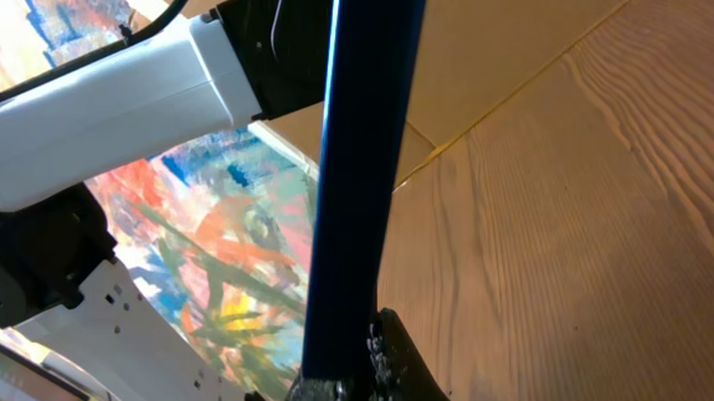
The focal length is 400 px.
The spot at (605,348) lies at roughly 312 mm from the camera.
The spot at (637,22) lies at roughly 532 mm from the camera.
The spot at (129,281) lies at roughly 325 mm from the camera.
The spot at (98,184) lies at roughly 1013 mm from the camera.
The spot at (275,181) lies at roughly 924 mm from the camera.
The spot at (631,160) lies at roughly 403 mm from the camera.
